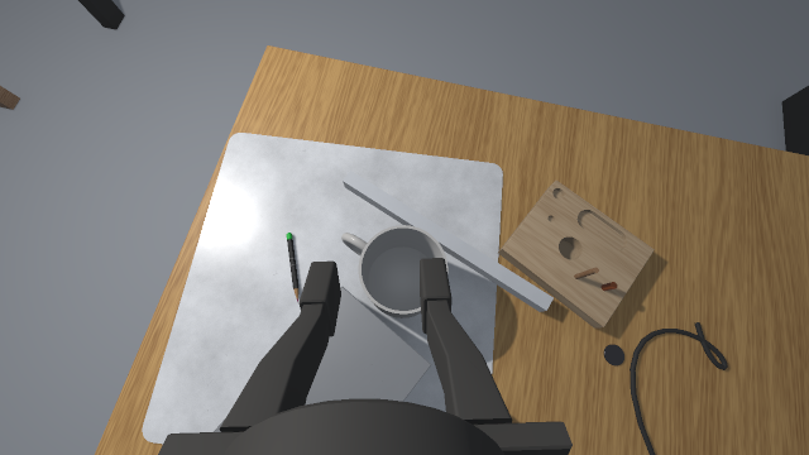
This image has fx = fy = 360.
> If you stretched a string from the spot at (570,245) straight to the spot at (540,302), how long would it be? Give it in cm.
9.4
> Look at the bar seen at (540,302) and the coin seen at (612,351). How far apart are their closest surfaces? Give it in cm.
8.6
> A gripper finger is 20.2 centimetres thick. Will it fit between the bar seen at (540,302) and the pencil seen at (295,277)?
No
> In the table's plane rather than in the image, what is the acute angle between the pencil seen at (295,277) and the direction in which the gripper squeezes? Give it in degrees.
80
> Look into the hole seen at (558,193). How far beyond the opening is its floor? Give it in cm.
0.7
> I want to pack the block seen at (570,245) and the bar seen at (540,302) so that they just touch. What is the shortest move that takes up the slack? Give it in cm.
0.9
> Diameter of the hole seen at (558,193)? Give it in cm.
1.5
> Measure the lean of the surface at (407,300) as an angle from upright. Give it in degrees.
90
